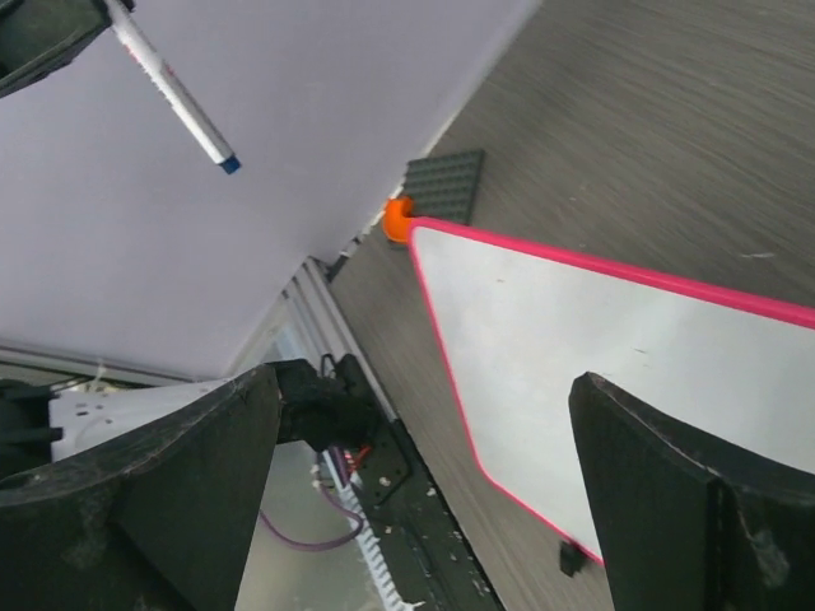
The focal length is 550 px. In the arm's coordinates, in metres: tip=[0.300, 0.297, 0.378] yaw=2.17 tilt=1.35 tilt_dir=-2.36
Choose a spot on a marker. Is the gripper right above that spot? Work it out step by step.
Marker: pixel (133, 38)
Going straight down, the gripper lands at: (737, 484)
Error right in the image ≈ -0.112 m
Error up in the image ≈ 0.157 m
Image right, in the arm's axes = (cos(yaw), sin(yaw)) = (cos(2.17), sin(2.17)) = (-0.564, 0.826)
Image up, in the arm's axes = (-sin(yaw), cos(yaw)) = (-0.826, -0.564)
Move = error right × image right + error up × image up = -0.112 × (-0.564, 0.826) + 0.157 × (-0.826, -0.564) = (-0.067, -0.181) m
Target = tip + move = (0.300, 0.297) + (-0.067, -0.181) = (0.233, 0.116) m
Distance to move = √((-0.067)² + (-0.181)²) = 0.193 m
Lined up (within 0.02 m)? 0.193 ≥ 0.02, so no
